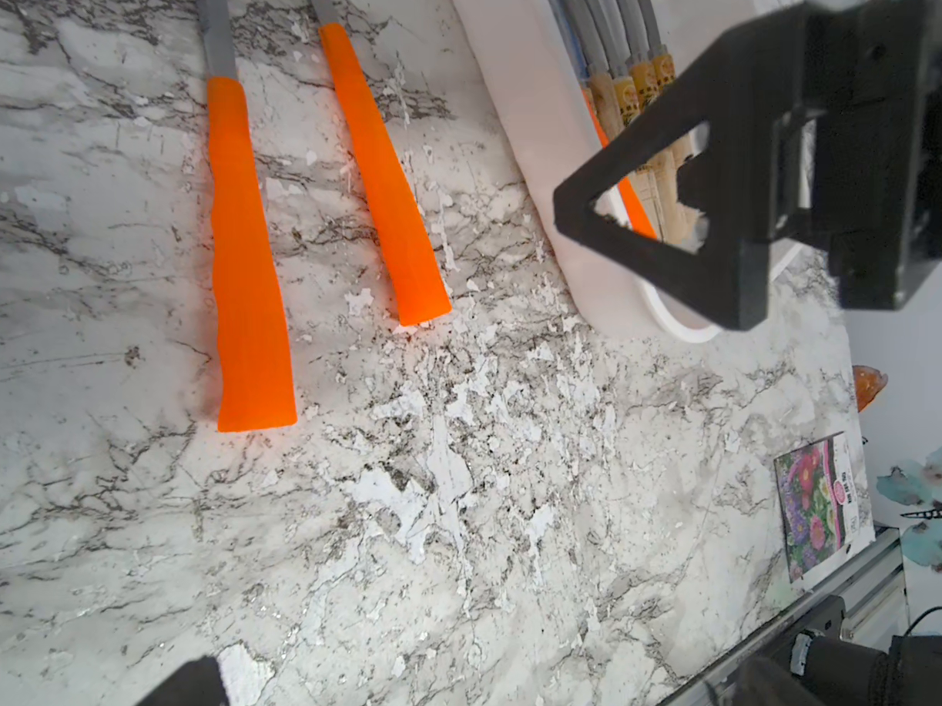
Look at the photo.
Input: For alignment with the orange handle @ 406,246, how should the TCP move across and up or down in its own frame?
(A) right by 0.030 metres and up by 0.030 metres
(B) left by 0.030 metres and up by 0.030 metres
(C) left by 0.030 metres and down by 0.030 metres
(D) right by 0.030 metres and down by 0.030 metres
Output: B
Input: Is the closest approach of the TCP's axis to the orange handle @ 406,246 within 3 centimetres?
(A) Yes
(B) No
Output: B
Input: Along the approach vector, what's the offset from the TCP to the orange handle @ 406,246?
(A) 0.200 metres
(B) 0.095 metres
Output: A
